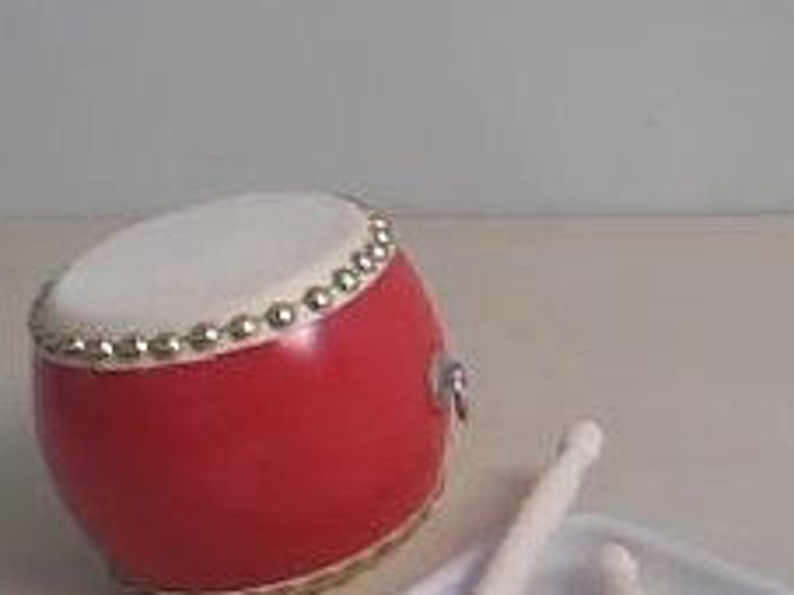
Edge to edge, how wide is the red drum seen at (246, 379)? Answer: 134 millimetres
